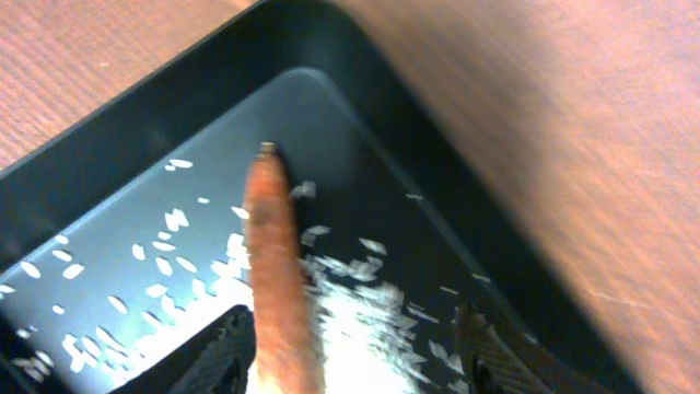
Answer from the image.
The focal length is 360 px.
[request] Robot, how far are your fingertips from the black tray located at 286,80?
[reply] About 11.1 cm straight-line.
